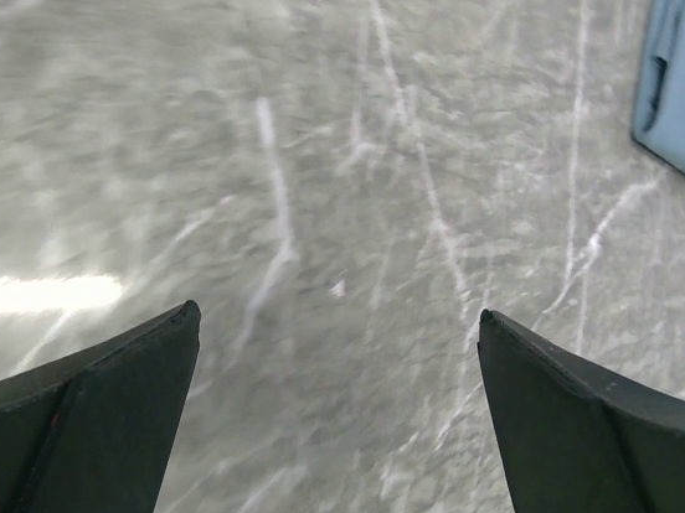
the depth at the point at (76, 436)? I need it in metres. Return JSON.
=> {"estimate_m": 0.087}
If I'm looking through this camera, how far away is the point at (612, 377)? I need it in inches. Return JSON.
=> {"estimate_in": 3.6}
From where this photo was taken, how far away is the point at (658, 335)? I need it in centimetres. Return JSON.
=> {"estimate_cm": 41.8}
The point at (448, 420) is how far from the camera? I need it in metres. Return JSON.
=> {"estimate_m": 0.328}
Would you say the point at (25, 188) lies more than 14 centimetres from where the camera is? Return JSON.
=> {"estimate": true}
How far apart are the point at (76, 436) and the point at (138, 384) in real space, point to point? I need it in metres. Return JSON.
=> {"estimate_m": 0.024}
